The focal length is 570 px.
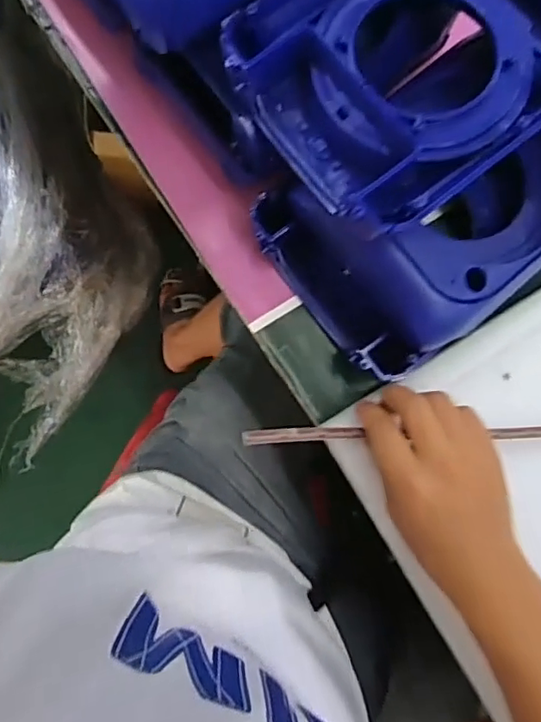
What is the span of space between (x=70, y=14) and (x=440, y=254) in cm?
39.9

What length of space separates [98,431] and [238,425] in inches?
29.82

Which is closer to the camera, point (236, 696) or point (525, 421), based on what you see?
point (236, 696)

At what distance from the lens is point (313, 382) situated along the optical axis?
1.617ft

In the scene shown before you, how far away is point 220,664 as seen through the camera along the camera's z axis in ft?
0.979

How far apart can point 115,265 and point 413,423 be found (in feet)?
2.747

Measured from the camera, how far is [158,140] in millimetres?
490

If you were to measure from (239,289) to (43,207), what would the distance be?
617 mm

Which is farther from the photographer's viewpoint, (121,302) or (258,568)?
(121,302)

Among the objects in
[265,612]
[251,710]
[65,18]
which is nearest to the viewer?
[251,710]

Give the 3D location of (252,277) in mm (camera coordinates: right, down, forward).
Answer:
(-16, -75, 493)

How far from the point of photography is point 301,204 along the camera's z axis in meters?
0.402

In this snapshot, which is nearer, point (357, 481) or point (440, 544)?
point (440, 544)

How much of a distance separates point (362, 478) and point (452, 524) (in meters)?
0.078

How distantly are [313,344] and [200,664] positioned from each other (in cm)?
26.9

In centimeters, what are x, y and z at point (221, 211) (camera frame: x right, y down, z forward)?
(-4.3, -13.2, 48.6)

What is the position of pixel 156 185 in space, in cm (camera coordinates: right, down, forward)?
(-10.2, -15.8, 48.8)

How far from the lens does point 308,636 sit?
1.549 feet

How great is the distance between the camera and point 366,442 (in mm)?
433

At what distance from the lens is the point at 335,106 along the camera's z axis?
367 millimetres

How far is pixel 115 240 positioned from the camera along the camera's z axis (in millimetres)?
1083

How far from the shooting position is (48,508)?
1.225 meters

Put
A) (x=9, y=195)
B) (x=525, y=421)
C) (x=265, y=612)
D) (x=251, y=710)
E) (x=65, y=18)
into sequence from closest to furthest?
1. (x=251, y=710)
2. (x=265, y=612)
3. (x=65, y=18)
4. (x=525, y=421)
5. (x=9, y=195)
